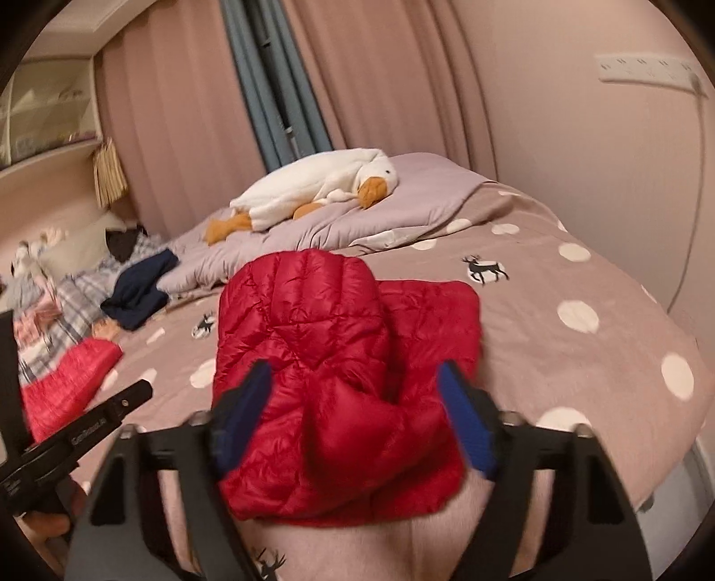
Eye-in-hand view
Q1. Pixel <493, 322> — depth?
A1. Its depth is about 13.4 inches.

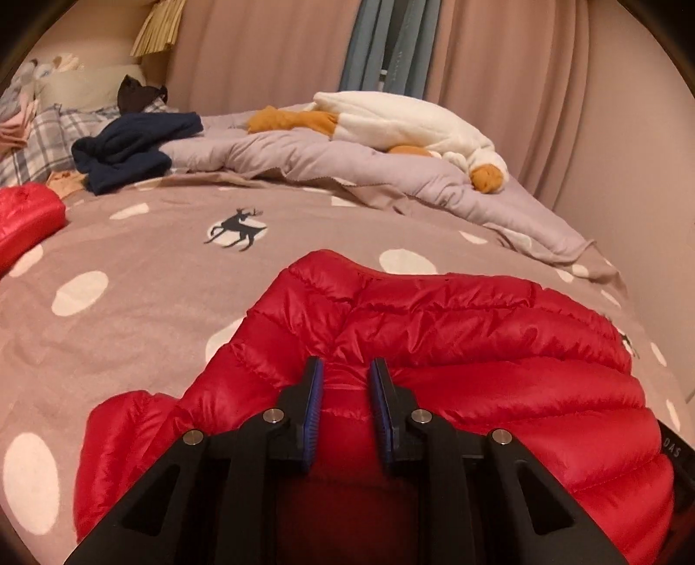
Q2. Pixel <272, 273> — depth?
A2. Its depth is about 9.1 inches.

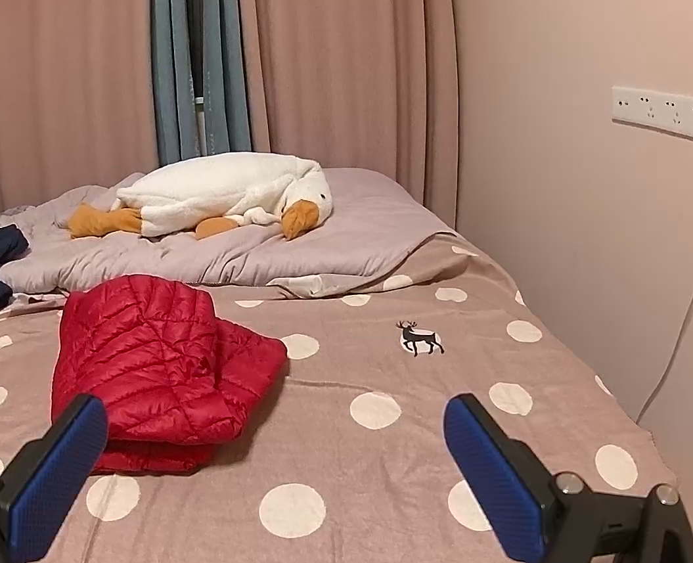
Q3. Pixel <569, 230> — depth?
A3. Its depth is about 41.6 inches.

